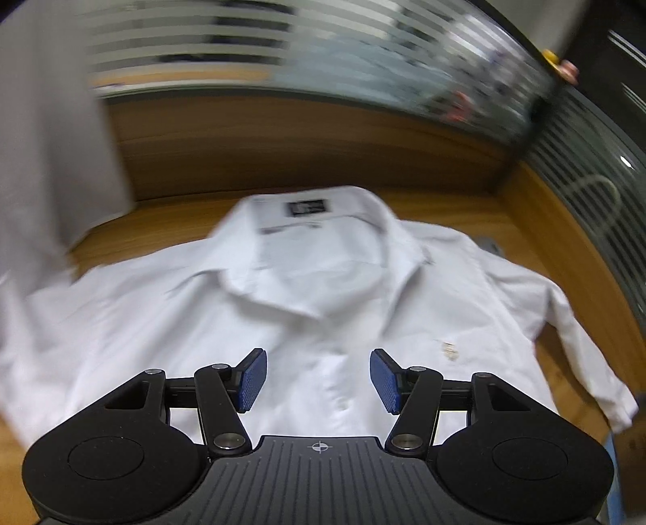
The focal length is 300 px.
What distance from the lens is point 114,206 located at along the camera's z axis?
25.4 cm

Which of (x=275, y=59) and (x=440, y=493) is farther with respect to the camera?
(x=275, y=59)

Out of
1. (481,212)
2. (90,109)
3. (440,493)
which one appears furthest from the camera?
(481,212)

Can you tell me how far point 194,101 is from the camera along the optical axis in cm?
22.2

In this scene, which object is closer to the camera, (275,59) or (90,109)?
(90,109)

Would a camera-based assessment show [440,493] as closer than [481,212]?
Yes

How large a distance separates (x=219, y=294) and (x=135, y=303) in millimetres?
74

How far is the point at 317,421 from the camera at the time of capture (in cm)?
21.9

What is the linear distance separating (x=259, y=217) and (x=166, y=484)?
0.30m

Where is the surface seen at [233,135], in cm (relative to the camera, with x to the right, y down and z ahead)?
(-8.3, -13.5, 26.5)

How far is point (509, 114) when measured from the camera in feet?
1.29

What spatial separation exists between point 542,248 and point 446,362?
16.51 inches

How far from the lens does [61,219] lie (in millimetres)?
207

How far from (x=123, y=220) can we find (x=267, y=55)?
0.22m

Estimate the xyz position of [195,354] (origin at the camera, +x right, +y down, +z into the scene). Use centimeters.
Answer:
(-9.6, 6.2, 21.5)

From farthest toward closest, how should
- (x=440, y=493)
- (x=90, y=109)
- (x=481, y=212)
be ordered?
(x=481, y=212)
(x=90, y=109)
(x=440, y=493)

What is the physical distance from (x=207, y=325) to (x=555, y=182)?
0.63 meters

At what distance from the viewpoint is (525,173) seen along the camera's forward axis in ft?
1.60

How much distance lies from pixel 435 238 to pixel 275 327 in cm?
26.8

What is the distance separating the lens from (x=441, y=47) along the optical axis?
10.40 inches

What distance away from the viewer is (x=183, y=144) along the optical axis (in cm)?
24.8

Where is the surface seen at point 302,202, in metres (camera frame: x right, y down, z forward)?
(-0.019, -0.084, 0.346)

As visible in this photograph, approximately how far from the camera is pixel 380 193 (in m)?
0.43
